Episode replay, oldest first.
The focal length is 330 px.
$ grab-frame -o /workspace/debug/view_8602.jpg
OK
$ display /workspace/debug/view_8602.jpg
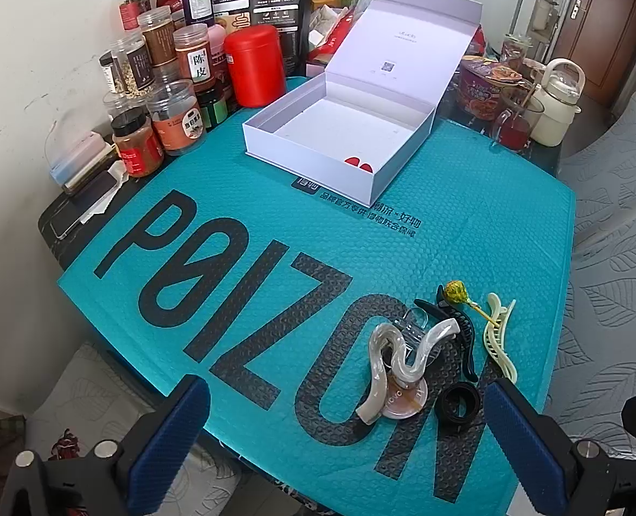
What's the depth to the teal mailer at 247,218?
About 17.2 in.
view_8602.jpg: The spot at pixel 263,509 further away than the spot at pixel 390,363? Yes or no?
Yes.
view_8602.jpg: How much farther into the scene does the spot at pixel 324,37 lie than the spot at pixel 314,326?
About 9.3 in.
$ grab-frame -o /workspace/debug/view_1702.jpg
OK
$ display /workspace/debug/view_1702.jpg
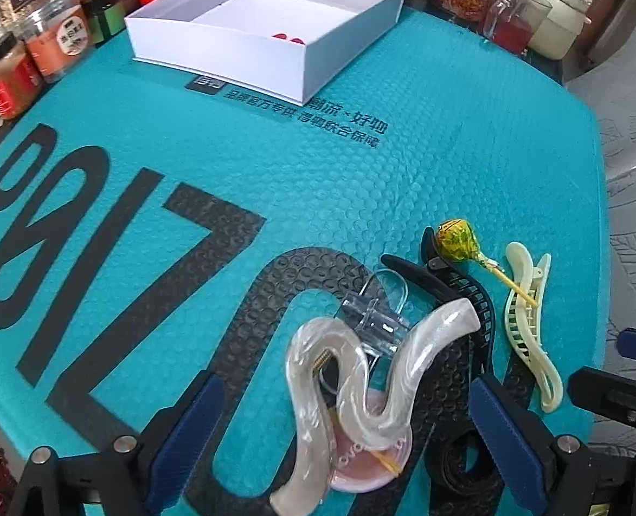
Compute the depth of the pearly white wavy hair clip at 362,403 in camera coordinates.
About 4.9 in.
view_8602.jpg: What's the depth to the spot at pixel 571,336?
About 16.2 in.
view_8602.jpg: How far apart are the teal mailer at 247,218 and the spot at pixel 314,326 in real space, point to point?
About 7.0 in.
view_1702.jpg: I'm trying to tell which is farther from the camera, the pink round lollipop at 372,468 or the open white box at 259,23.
The open white box.
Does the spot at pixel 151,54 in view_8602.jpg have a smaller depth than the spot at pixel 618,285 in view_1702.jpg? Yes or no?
No.
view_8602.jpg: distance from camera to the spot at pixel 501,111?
About 19.3 in.
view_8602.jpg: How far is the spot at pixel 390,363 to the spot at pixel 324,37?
About 24.8 in.
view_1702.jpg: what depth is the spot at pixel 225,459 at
About 5.8 in.
